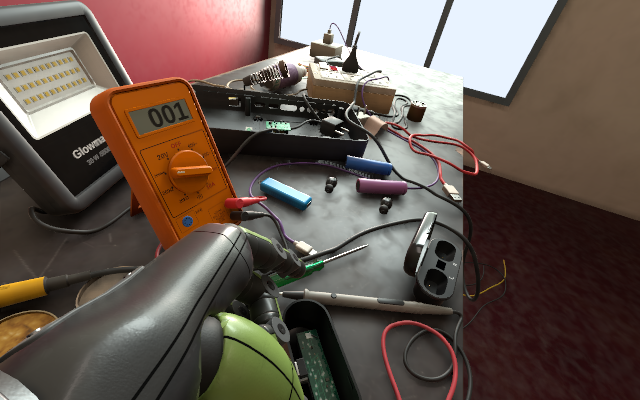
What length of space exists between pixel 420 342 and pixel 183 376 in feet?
0.707

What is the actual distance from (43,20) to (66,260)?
20.9 cm

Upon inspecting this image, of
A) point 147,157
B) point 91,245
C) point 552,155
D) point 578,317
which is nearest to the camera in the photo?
point 147,157

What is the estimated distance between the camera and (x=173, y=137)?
23.9cm

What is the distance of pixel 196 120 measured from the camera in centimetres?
25.5

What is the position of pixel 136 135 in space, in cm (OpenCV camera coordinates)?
(-13.1, -4.6, 21.6)

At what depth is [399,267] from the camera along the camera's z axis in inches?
11.86

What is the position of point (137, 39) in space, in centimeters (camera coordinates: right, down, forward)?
(-79.8, -70.1, 132.7)

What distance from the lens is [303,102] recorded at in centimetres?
52.8

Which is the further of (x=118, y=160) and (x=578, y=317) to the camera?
(x=578, y=317)

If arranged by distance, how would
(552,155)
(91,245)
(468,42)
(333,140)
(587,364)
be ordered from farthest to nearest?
1. (552,155)
2. (468,42)
3. (587,364)
4. (333,140)
5. (91,245)

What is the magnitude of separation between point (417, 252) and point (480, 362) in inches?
41.97

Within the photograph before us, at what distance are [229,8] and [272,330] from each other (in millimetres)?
2092

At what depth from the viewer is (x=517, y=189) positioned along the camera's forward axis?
209.8 cm

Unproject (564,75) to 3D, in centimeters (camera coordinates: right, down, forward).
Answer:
(143.3, -73.0, 177.9)

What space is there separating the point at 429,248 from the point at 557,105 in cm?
216.2

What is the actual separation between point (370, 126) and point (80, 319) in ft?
1.679

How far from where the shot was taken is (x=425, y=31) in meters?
1.907

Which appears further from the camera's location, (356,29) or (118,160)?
(356,29)

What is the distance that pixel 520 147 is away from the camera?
2063 millimetres

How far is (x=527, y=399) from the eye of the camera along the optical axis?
38.49 inches

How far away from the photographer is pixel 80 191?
10.98 inches

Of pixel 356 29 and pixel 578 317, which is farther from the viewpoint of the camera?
pixel 356 29
